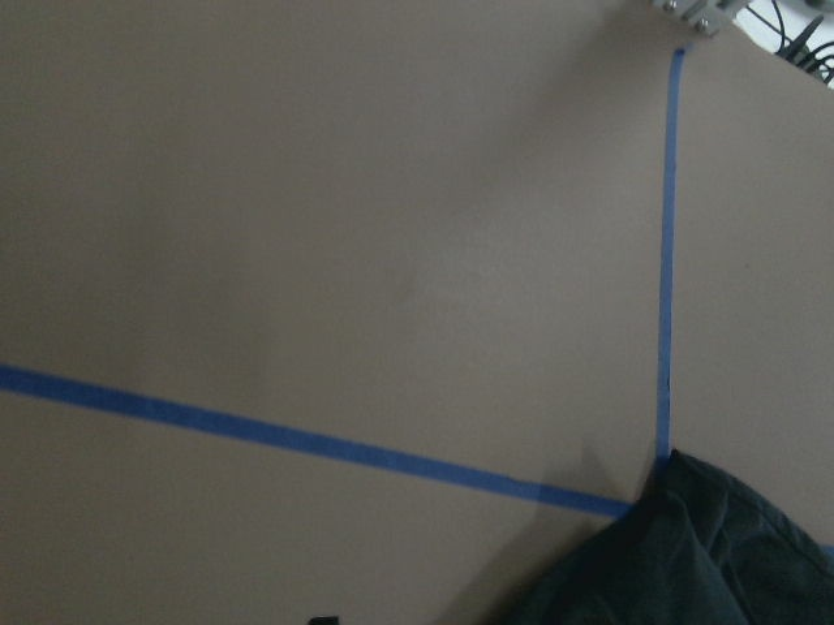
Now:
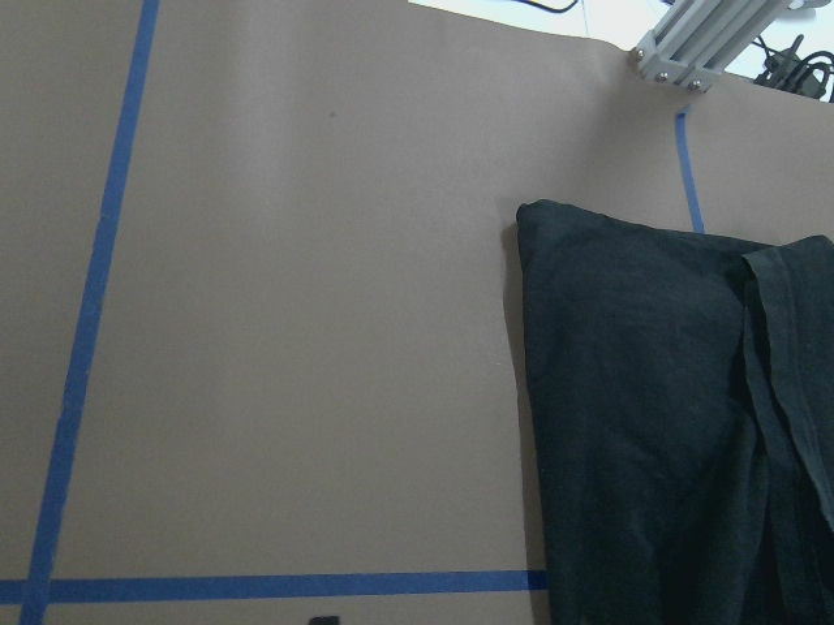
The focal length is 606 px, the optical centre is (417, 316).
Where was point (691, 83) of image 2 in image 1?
[699, 22]
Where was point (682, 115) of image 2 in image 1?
[681, 52]
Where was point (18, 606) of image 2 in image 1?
out of view
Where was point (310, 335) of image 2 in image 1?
[213, 151]
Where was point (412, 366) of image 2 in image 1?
[323, 217]
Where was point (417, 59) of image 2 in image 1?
out of view
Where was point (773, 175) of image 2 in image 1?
[759, 141]
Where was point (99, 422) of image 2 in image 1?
out of view
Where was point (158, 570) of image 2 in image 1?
out of view
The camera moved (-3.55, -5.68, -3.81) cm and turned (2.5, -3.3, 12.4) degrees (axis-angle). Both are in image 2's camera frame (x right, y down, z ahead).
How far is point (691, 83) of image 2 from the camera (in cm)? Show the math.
Match in image 1: (699, 22)
Lens distortion: small
Without the rotation = (699, 22) rotated by (-2.5, 3.3, -12.4) degrees = (667, -10)
Shift in y = -10 − 83 = -93 px
Pixels from centre = -10 − 316 = -326 px
Depth = (focal length × move down − pixels from centre × move ahead) ÷ shift = (606 × (-5.68) − (-326) × (-3.81)) ÷ (-93) = (-3442.08 − 1242.06) ÷ (-93) = -4684.14 ÷ (-93) = 50.4 cm
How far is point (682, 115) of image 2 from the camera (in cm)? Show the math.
Match in image 1: (681, 52)
Lens distortion: small
Without the rotation = (681, 52) rotated by (-2.5, 3.3, -12.4) degrees = (656, 23)
Shift in y = 23 − 115 = -92 px
Pixels from centre = 23 − 316 = -293 px
Depth = (focal length × move down − pixels from centre × move ahead) ÷ shift = (606 × (-5.68) − (-293) × (-3.81)) ÷ (-92) = (-3442.08 − 1116.33) ÷ (-92) = -4558.41 ÷ (-92) = 49.5 cm
